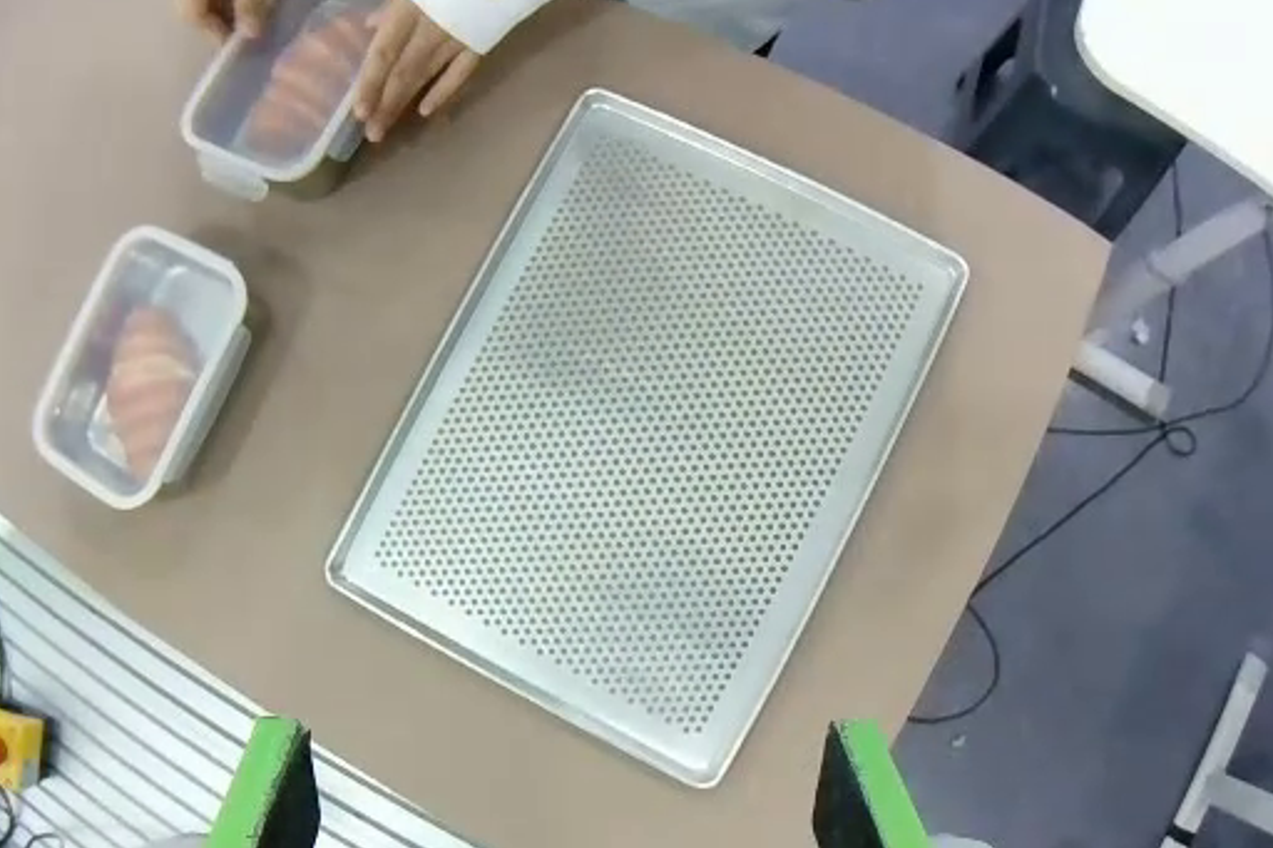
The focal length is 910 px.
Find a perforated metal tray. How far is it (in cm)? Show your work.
Location: (645, 436)
Endpoints: (514, 689), (788, 170)
Span in pixels = √((788 − 514)² + (689 − 170)²) = 587 px
Physical span ≈ 40.9 cm
Depth = focal length × physical span / span in pixels = 910 × 40.9 / 587 = 63.4 cm
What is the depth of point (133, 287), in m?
0.63
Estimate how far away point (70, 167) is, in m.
0.69
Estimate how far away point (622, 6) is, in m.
0.64
